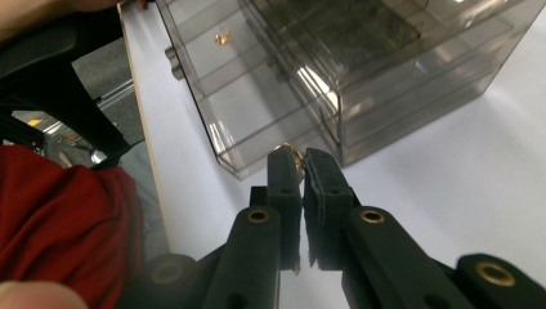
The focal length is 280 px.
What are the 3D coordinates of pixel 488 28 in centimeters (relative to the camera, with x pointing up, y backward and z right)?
(7.2, -15.7, 12.3)

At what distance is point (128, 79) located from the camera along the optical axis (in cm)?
145.2

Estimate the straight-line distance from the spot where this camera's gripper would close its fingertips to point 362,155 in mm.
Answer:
133

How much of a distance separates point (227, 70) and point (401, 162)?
21.0 centimetres

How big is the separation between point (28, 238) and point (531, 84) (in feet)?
1.684

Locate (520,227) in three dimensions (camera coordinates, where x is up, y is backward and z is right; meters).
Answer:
(-0.049, -0.187, 0.168)

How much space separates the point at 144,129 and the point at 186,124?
0.055 metres

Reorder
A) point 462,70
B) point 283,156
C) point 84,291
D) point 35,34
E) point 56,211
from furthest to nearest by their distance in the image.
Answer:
1. point 35,34
2. point 56,211
3. point 84,291
4. point 462,70
5. point 283,156

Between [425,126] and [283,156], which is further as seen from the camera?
[425,126]

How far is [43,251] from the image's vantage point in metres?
0.306

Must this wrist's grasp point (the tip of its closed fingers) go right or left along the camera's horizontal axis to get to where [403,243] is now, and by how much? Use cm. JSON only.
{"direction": "right", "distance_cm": 2.0}

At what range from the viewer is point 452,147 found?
220 mm

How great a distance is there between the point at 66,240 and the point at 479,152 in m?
0.422

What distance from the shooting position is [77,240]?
323 mm

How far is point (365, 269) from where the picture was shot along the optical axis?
61 millimetres

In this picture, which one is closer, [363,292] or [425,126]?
[363,292]

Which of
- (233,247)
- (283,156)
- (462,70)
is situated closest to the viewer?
(233,247)

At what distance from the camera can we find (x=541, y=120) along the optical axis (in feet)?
0.691

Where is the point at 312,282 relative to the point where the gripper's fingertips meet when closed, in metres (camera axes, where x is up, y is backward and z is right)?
(-0.086, -0.094, 0.021)

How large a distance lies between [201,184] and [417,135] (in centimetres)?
19.7

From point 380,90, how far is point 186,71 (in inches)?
5.54

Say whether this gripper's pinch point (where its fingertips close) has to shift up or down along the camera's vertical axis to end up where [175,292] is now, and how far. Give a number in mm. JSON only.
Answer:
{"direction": "down", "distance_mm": 17}

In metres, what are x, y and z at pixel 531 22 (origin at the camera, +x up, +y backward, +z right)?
(0.082, -0.172, 0.160)

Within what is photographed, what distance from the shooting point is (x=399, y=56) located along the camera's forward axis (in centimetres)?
15.0

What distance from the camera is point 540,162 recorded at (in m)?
0.200

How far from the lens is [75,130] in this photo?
542 mm

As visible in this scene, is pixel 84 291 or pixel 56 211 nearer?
pixel 84 291
